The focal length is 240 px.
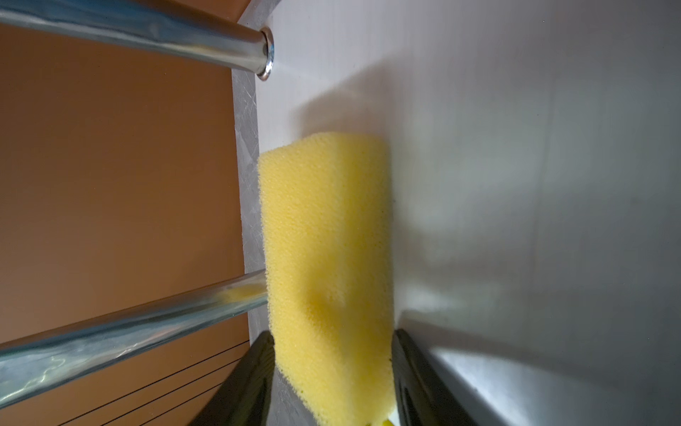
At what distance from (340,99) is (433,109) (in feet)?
0.16

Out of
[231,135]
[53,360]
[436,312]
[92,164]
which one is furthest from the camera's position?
[231,135]

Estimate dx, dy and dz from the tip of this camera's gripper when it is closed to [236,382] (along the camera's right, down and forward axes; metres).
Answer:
(-0.026, -0.004, -0.027)

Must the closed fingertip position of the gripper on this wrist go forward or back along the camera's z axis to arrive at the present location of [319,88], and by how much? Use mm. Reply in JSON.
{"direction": "forward", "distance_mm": 29}

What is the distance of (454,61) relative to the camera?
7.0cm

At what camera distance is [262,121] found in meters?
0.19

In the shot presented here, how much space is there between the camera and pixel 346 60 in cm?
10.6

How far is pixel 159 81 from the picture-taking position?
1.341ft

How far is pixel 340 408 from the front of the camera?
3.51 inches

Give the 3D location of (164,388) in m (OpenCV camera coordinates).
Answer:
(-0.346, 0.350, 0.490)

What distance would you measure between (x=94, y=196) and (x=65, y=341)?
0.37 metres

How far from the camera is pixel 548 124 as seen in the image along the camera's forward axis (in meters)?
0.06

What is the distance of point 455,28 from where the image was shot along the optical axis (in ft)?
0.23

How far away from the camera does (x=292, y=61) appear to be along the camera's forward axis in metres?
0.14

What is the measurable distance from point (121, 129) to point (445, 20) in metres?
0.50

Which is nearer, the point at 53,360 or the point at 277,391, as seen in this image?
the point at 53,360

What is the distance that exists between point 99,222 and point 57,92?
7.33 inches

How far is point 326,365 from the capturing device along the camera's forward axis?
9.4 centimetres

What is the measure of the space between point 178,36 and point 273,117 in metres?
0.06

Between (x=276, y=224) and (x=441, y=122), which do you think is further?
(x=276, y=224)

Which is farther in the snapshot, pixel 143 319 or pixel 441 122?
pixel 143 319

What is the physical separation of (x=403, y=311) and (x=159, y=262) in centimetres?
50.1

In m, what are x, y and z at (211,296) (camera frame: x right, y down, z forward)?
(-0.081, 0.057, 0.160)

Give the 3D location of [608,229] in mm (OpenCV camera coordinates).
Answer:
(57, 5, 50)

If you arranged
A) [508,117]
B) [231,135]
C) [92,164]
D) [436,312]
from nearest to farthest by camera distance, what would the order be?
1. [508,117]
2. [436,312]
3. [92,164]
4. [231,135]

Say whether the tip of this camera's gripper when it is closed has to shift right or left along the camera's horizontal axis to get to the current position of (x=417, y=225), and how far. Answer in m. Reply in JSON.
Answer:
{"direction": "right", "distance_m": 0.032}

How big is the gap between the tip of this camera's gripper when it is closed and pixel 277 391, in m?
0.41
